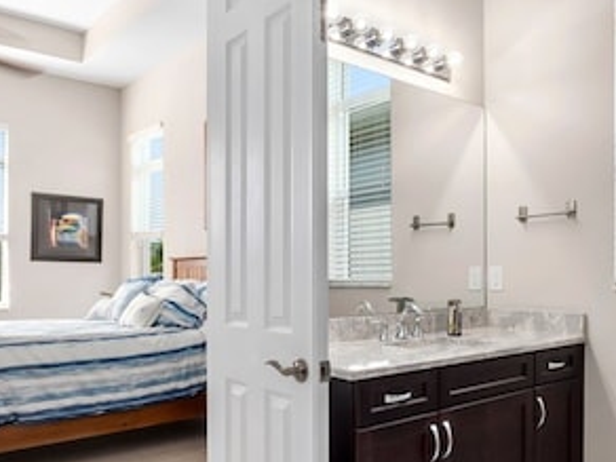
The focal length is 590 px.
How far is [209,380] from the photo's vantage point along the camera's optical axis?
2017mm

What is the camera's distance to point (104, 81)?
6.66 metres

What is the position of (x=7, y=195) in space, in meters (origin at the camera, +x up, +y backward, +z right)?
(0.33, -6.26, -2.96)

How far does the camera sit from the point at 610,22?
257 centimetres

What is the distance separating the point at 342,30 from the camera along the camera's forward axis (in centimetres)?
263

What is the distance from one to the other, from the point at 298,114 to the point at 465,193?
1586 mm

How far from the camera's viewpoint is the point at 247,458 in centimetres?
177

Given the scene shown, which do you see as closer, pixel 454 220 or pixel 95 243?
pixel 454 220

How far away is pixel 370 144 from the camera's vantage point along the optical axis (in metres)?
2.78

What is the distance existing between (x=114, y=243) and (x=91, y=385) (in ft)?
11.1

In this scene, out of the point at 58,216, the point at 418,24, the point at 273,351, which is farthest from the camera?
the point at 58,216

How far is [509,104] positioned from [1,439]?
10.7ft

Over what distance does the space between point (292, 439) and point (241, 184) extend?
0.78 meters

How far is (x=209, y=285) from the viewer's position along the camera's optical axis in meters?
2.02

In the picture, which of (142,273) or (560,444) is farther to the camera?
(142,273)

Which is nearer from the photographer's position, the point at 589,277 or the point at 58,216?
the point at 589,277

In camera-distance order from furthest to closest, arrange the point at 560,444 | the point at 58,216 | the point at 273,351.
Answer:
the point at 58,216 > the point at 560,444 > the point at 273,351

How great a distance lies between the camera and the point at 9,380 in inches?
135

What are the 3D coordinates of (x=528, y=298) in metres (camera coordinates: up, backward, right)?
(-0.34, -2.80, 1.09)

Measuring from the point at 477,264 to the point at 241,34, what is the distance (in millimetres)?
1682

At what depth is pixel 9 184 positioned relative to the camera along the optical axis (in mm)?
6273

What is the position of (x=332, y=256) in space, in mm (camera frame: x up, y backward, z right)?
(-118, -2582, 115)

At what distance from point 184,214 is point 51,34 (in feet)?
6.72
